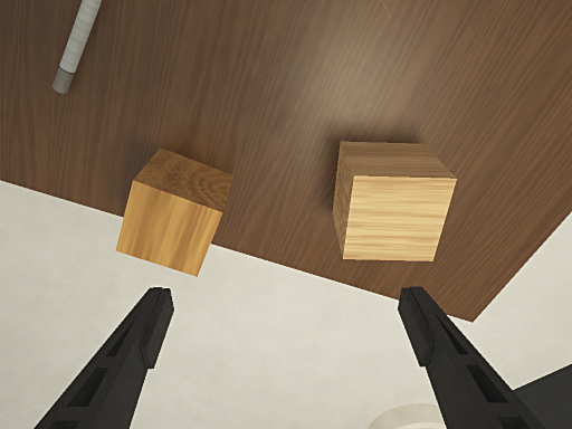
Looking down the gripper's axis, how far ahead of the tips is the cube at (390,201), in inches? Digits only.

3.1

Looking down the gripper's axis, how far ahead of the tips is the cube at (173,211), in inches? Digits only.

3.3

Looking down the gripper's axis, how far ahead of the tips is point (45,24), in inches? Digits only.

5.1

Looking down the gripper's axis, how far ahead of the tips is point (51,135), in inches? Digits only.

5.1

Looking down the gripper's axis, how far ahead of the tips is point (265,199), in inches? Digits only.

5.1

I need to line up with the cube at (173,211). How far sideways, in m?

0.056 to the left

